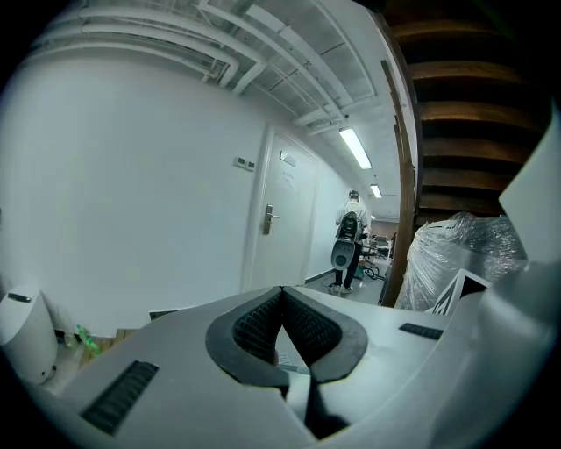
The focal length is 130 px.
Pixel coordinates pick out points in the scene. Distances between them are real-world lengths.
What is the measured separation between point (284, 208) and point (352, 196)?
127.8 centimetres

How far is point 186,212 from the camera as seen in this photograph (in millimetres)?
1003

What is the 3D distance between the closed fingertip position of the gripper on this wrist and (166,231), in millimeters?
1242

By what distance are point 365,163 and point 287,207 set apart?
1.941 m

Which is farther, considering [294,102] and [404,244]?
[294,102]

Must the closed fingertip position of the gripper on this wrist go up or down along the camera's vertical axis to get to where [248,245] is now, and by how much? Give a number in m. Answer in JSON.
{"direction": "down", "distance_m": 0.189}

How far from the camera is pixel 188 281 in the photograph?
40.80 inches

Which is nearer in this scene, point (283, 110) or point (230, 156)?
point (230, 156)

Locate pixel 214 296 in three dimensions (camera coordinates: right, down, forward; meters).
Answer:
(-0.710, 0.778, 1.213)

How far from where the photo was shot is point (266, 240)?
1.646 metres

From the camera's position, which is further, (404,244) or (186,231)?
(404,244)

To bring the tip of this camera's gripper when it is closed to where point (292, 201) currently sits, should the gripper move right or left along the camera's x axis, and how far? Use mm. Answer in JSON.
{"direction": "right", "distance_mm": 151}

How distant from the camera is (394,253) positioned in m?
1.252

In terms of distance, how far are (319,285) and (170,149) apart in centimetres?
284.1

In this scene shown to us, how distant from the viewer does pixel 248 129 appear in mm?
1303

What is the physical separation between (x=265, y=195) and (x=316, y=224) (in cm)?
124.5

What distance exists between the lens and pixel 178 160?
89.8 cm

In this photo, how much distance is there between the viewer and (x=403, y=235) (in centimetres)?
118.6

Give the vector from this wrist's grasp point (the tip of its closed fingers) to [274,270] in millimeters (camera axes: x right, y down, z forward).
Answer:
(-99, 600, 1669)

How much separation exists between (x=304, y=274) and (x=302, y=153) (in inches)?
80.33

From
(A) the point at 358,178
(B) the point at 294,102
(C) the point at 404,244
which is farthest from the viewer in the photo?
(A) the point at 358,178

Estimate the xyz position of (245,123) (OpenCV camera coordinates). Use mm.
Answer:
(-403, -1145, 1269)

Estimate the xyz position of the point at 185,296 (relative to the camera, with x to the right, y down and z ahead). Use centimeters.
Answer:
(-91.7, 70.2, 100.8)

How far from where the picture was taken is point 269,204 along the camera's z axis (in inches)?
63.71

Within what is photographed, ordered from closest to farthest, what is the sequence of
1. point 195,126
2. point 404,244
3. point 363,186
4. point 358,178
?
point 195,126 < point 404,244 < point 358,178 < point 363,186

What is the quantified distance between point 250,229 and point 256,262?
429 mm

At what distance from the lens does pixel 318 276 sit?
2.622 meters
